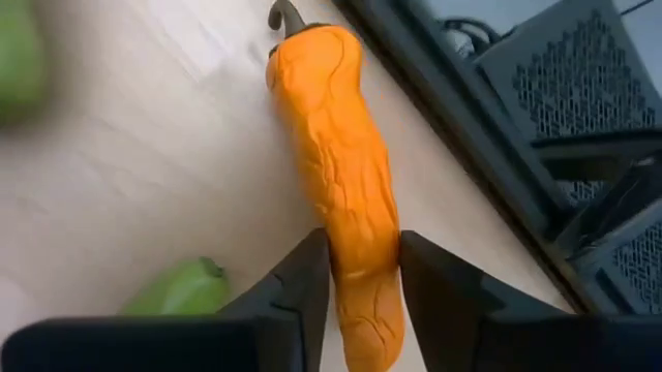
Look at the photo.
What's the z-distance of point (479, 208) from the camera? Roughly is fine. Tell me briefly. The distance between the lens and point (479, 208) is 6 in.
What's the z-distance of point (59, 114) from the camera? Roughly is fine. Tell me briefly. The distance between the lens and point (59, 114) is 5 in.
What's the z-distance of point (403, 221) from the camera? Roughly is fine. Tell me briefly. The distance between the lens and point (403, 221) is 6 in.
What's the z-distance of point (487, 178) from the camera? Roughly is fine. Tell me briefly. The distance between the lens and point (487, 178) is 6 in.
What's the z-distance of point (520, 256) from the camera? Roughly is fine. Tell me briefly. The distance between the lens and point (520, 256) is 7 in.
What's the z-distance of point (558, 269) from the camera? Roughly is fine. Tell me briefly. The distance between the lens and point (558, 269) is 6 in.
